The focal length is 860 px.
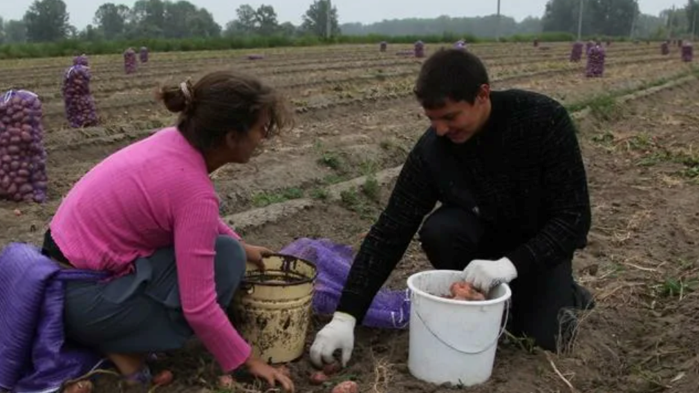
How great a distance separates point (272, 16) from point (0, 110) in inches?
2609

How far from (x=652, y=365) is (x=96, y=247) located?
229 cm

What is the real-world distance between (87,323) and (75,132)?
19.6 feet

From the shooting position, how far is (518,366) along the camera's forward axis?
3415mm

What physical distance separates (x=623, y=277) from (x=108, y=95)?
1028 centimetres

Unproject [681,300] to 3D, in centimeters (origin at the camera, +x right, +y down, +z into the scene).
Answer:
(165, 52, 441)

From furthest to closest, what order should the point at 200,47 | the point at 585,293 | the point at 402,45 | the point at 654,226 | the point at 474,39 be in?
the point at 474,39
the point at 402,45
the point at 200,47
the point at 654,226
the point at 585,293

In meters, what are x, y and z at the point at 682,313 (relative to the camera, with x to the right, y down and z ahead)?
(1.58, 0.56, 4.21)

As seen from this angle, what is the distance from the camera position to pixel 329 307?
12.5ft

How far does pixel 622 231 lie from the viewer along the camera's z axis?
5.83m

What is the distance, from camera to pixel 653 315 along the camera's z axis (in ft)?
13.9

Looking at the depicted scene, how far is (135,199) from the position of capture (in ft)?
9.25

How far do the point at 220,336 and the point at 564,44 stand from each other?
4711 centimetres

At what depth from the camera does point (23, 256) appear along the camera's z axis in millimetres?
2944

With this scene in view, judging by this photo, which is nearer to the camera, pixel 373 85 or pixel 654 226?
pixel 654 226

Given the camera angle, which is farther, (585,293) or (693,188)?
(693,188)

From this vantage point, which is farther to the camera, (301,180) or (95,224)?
(301,180)

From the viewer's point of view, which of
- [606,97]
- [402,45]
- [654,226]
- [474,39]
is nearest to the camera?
[654,226]

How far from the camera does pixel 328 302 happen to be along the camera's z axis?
3799mm

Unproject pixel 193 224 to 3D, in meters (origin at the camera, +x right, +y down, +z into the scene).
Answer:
(-0.50, 0.09, 2.74)

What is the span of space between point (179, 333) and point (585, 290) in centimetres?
183

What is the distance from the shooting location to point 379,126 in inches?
402

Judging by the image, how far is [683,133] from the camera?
1031cm
